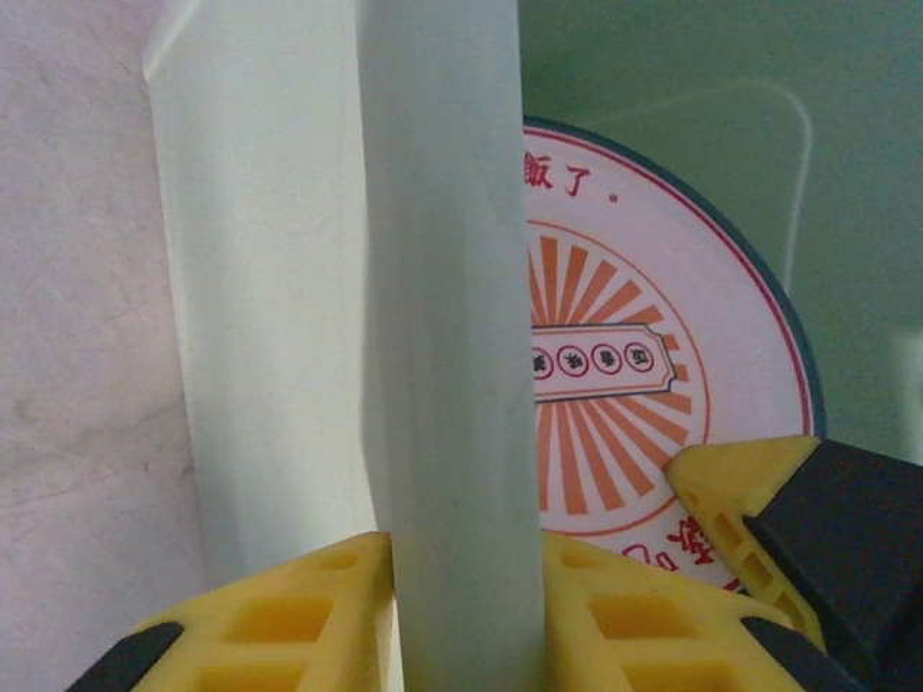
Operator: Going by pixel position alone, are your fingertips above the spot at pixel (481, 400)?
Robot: no
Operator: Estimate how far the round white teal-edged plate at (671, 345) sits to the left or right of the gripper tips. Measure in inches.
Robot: 2.9 inches right
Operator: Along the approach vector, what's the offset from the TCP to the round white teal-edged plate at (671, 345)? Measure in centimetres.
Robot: 10.3 centimetres
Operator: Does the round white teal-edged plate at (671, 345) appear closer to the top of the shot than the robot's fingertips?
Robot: yes
